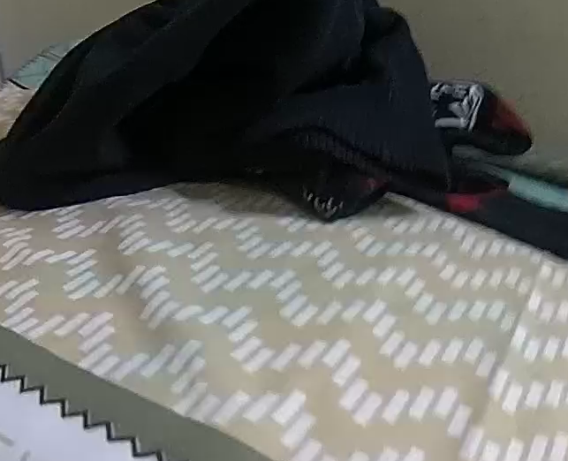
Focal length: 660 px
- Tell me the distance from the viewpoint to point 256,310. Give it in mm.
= 247
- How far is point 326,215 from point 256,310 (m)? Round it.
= 0.09
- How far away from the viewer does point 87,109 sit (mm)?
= 299
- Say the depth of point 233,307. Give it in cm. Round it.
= 25
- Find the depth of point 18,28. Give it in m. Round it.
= 0.61
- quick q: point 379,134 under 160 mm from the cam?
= Nope
